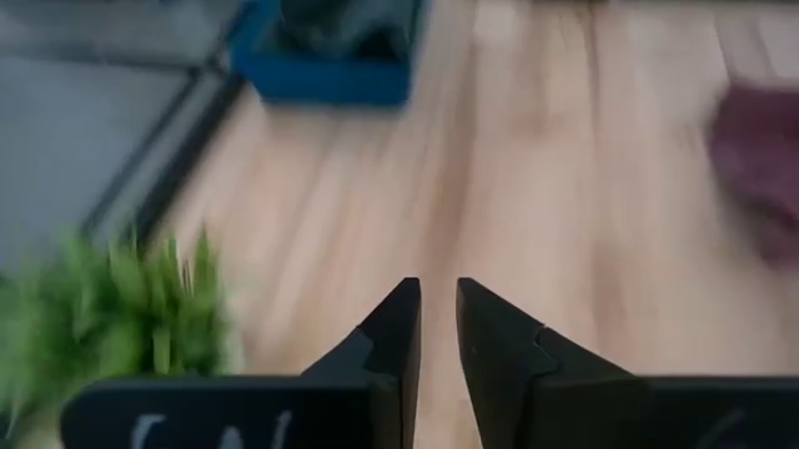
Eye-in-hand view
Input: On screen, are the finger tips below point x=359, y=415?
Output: No.
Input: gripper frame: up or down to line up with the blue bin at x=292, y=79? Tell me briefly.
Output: Move the gripper up.
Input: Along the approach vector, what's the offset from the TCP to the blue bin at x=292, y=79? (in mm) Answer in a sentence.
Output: The approach-axis offset between the TCP and the blue bin at x=292, y=79 is 333mm.
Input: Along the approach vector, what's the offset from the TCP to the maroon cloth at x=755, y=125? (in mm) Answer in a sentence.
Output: The approach-axis offset between the TCP and the maroon cloth at x=755, y=125 is 264mm.
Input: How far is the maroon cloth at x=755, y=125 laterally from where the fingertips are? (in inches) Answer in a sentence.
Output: To be in line with the maroon cloth at x=755, y=125, the fingertips should slide 11.7in to the right.
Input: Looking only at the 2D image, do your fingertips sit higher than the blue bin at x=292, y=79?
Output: No.
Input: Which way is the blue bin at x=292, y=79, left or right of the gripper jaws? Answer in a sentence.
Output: In the photo, the blue bin at x=292, y=79 is found to the left of the gripper.
